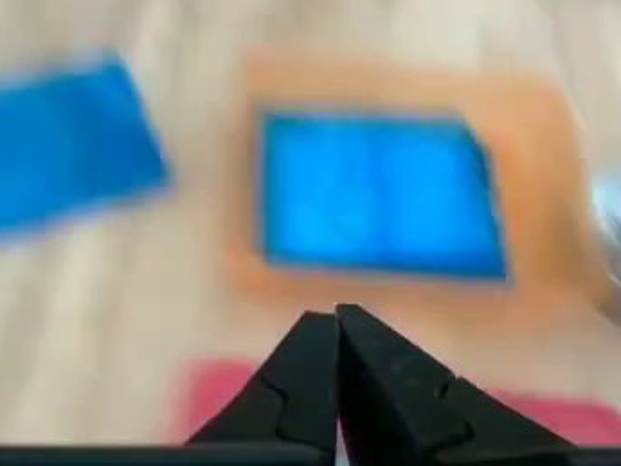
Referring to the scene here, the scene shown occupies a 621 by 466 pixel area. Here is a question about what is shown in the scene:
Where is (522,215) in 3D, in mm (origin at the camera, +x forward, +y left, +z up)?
(472, -168, 14)

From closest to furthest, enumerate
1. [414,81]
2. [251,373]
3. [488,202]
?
[251,373], [488,202], [414,81]

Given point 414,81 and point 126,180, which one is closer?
point 126,180

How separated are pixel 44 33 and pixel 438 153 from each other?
354mm

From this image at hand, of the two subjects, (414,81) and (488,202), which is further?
(414,81)

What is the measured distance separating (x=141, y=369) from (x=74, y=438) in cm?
5.6

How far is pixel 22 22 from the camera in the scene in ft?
1.64

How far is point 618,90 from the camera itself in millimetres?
559

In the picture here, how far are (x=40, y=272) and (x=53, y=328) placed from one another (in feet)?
0.14

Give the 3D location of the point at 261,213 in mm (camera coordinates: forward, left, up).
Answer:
(416, 35, 14)

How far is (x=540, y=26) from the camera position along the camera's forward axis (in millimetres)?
590

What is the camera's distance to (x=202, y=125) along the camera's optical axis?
1.553 ft

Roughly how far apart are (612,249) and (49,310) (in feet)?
1.30

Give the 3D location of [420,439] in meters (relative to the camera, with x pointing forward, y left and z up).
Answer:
(0.062, -0.011, -0.022)

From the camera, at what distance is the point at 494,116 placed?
1.704ft

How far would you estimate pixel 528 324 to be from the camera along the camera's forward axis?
1.401 feet

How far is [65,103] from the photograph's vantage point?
1.496ft

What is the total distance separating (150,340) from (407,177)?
21.8 cm

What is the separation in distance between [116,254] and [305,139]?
162mm

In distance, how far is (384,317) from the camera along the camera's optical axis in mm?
414

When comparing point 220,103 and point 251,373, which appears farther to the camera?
point 220,103

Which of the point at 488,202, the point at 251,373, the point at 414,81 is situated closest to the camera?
the point at 251,373

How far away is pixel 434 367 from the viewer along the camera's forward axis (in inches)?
3.12
